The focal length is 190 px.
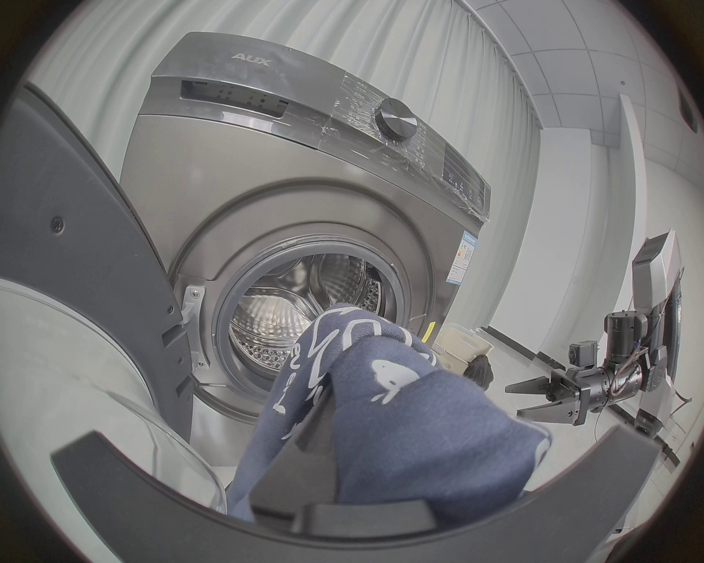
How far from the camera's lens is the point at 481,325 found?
1995 millimetres

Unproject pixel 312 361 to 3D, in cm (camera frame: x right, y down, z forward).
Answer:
(-1.5, 3.1, 7.0)

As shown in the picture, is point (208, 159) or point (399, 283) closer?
point (208, 159)

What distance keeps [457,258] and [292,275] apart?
423mm

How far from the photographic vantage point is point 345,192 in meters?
0.223

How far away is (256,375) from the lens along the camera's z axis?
31.3 centimetres

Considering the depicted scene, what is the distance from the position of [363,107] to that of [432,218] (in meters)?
0.192

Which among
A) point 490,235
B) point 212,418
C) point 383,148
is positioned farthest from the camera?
point 490,235

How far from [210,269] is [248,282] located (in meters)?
0.048

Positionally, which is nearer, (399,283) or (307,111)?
(307,111)

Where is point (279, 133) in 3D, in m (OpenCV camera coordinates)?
(-0.075, -0.153, 0.159)

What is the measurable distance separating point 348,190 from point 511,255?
244.7cm

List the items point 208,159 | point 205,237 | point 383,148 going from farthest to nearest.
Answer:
point 383,148
point 205,237
point 208,159

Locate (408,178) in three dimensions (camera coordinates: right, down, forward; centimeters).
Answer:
(7.9, -14.3, 24.0)

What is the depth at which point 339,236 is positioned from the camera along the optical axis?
0.799 ft

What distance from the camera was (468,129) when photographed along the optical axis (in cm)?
89.8

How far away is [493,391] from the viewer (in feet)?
3.127

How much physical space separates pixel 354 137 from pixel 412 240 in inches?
6.92

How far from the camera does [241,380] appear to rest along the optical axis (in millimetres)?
255

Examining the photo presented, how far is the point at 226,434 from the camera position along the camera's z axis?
0.879ft

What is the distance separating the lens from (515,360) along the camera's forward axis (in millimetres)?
1499

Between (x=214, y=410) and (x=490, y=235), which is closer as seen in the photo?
(x=214, y=410)

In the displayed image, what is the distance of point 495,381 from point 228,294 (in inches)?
63.85
